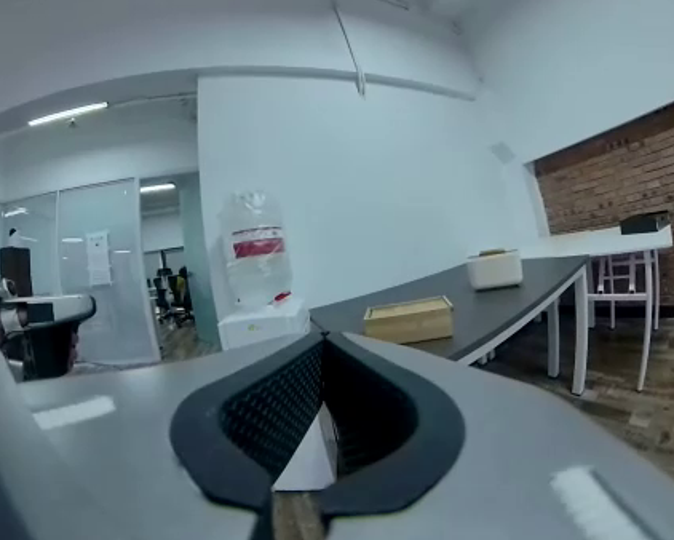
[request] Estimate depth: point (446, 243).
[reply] 5.0 ft
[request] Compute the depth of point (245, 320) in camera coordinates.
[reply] 2.7 ft
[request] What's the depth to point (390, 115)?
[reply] 4.5 ft
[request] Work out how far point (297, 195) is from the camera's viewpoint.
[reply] 3.9 ft
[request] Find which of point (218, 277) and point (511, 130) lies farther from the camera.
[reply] point (511, 130)
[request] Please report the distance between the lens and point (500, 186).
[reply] 5.7 ft
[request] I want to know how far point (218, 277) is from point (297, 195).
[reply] 1.8 ft
